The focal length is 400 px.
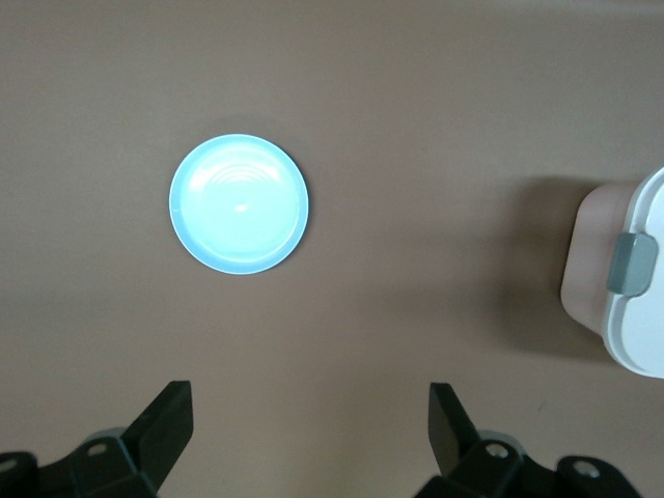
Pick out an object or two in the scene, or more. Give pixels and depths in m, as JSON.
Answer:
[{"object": "blue plate", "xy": [240, 203], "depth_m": 0.547}]

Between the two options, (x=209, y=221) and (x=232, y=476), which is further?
(x=232, y=476)

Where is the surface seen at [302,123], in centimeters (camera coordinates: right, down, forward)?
(-4.4, -17.4, 53.9)

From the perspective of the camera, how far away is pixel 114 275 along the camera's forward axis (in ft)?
1.853

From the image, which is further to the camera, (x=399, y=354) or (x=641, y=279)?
(x=399, y=354)

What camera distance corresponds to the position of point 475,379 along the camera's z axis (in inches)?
23.39

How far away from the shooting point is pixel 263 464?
61.0 cm

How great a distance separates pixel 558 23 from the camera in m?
0.525

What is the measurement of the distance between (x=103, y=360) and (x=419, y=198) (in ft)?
1.679

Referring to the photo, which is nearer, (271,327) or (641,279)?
(641,279)

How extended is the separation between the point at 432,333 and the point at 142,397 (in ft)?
1.434

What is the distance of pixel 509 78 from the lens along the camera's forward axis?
53.4 centimetres

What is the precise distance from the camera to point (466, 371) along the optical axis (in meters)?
0.592

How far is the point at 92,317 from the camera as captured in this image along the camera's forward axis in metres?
0.573

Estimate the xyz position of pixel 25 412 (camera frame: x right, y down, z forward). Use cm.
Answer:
(-46.0, 23.6, 59.2)

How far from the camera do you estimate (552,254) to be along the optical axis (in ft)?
1.867

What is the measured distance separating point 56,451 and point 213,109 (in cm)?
55.9

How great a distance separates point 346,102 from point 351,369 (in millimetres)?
377
